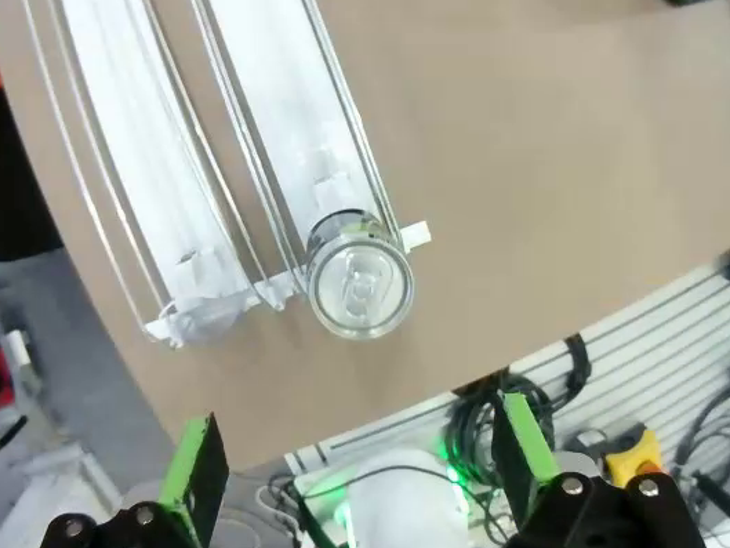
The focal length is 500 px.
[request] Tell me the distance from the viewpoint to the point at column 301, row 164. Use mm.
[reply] That's 371mm.
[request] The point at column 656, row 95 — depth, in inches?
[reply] About 15.5in from the camera.
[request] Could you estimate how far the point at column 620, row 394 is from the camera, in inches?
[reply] Roughly 25.1in from the viewpoint.
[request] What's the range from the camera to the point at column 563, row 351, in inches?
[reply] Roughly 24.0in from the viewpoint.
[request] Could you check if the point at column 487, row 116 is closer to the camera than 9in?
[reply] nope
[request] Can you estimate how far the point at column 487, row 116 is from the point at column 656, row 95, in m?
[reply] It's about 0.178m.
